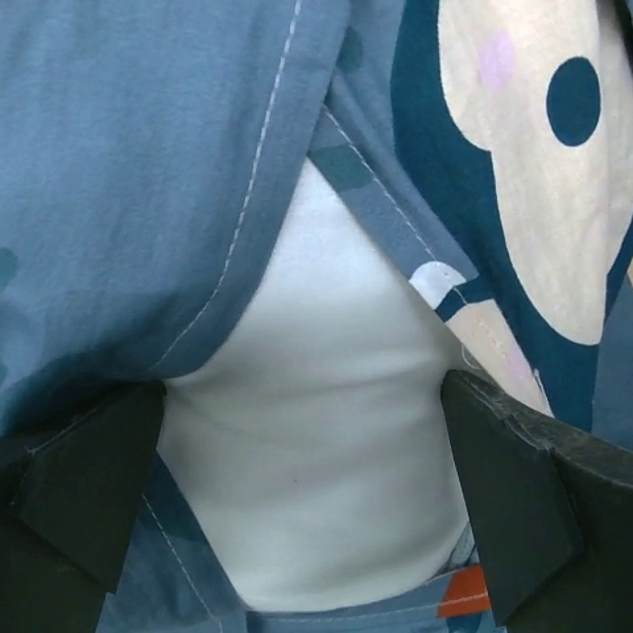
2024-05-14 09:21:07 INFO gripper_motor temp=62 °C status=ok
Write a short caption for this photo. Two dark gripper fingers hold open a patterned blue fabric cover, showing white material inside.
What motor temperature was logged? 62 °C
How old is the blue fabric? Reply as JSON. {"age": null, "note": "can't tell from the photo"}
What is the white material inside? The blue patterned fabric cover
